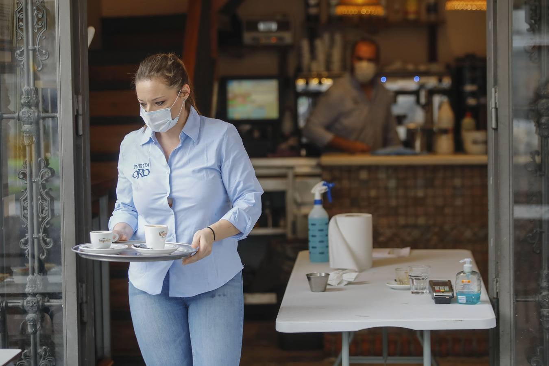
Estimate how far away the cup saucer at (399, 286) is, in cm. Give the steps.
Opposite edges: (386, 283), (410, 288)
Actual size ~ 9.7 cm
Size in the image = sqrt((410 - 386)**2 + (288 - 283)**2) = 25 px
Focal length ~ 1300 px
Distance from the camera = focal length * actual size / size in the image = 1300 * 9.7 / 25 = 504.4 cm
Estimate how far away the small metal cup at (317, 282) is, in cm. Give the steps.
Opposite edges: (305, 275), (329, 275)
Actual size ~ 9.4 cm
Size in the image = 329 - 305 = 24 px
Distance from the camera = focal length * actual size / size in the image = 1300 * 9.4 / 24 = 509.2 cm
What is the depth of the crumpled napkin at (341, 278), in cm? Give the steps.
Opposite edges: (329, 274), (359, 273)
Actual size ~ 12.6 cm
Size in the image = sqrt((359 - 329)**2 + (274 - 273)**2) = 30 px
Distance from the camera = focal length * actual size / size in the image = 1300 * 12.6 / 30 = 546.0 cm
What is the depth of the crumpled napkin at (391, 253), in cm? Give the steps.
Opposite edges: (372, 253), (410, 251)
Actual size ~ 19.8 cm
Size in the image = sqrt((410 - 372)**2 + (253 - 251)**2) = 38 px
Distance from the camera = focal length * actual size / size in the image = 1300 * 19.8 / 38 = 677.4 cm
